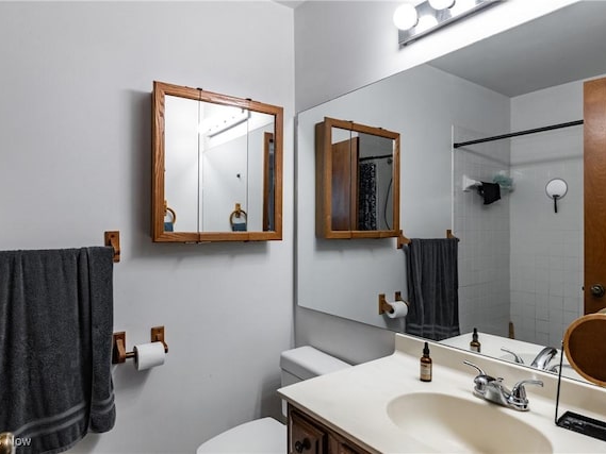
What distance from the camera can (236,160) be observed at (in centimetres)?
179

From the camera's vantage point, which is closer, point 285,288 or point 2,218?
point 2,218

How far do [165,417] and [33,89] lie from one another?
1.38m

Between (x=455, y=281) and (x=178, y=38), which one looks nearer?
(x=455, y=281)

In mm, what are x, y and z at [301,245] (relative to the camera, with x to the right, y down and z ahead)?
(-4, 93, 1986)

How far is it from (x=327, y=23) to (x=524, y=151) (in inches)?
46.5

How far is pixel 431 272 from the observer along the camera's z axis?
4.56 feet

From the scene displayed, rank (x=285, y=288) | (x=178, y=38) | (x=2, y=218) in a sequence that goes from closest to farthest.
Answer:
(x=2, y=218) < (x=178, y=38) < (x=285, y=288)

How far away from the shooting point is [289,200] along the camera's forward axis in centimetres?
203

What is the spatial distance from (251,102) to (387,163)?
0.70 meters

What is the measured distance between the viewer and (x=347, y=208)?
1776mm

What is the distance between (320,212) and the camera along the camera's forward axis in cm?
191

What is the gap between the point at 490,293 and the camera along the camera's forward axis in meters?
1.21

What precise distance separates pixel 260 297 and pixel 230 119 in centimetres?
87

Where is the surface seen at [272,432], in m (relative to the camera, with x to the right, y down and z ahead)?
(-0.13, 0.86, 1.61)

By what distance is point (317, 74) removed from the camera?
1912 mm

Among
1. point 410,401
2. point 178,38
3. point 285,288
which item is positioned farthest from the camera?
point 285,288

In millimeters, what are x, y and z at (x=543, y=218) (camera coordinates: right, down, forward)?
(687, -24, 1084)

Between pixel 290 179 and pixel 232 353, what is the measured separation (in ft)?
3.00

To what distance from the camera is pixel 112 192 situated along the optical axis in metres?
1.56

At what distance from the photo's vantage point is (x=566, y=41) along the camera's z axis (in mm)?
1063

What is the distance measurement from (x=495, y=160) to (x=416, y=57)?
54cm
